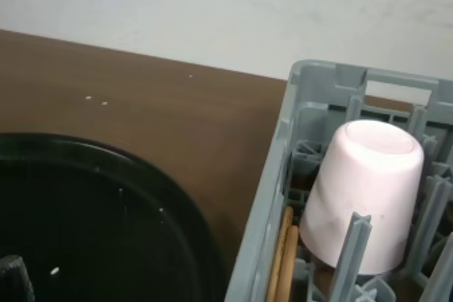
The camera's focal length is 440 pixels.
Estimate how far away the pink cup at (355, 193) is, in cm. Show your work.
Real size ≈ 6.3 cm
Endpoints: (316, 183), (413, 208)
Size in the image = √((413 - 316)² + (208 - 183)²) = 100 px
Distance = focal length × real size / size in the image = 440 × 6.3 / 100 = 27.7 cm
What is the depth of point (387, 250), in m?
0.285
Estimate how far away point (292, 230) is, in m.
0.318
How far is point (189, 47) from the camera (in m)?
0.654
